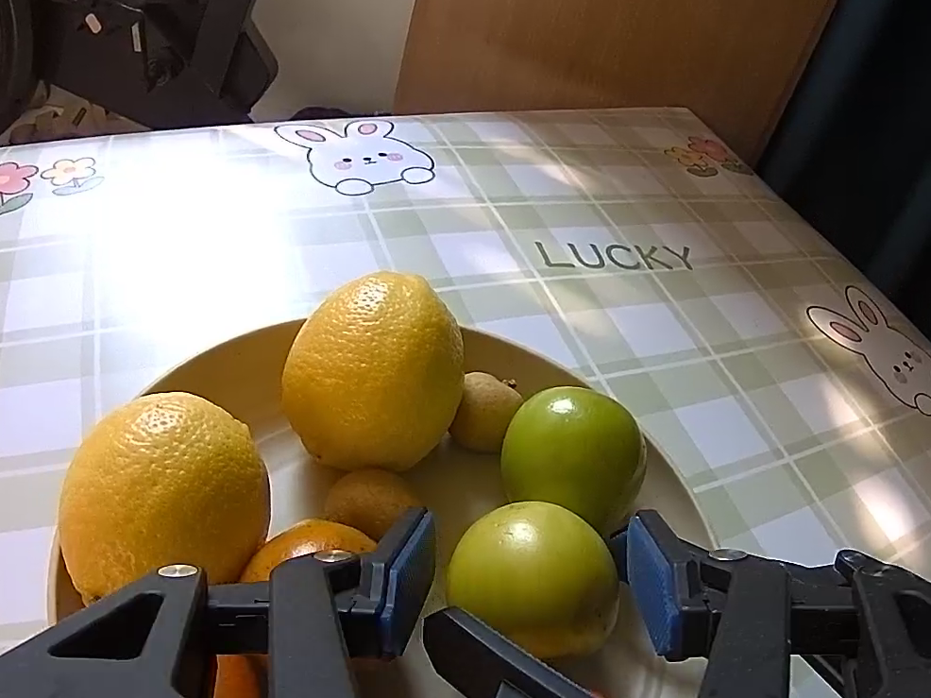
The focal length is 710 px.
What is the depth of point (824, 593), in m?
0.097
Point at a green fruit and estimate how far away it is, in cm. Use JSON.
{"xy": [529, 566], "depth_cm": 15.9}
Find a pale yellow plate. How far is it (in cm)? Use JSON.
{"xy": [235, 373], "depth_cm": 21.4}
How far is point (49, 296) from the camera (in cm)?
23.8
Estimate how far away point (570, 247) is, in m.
0.347
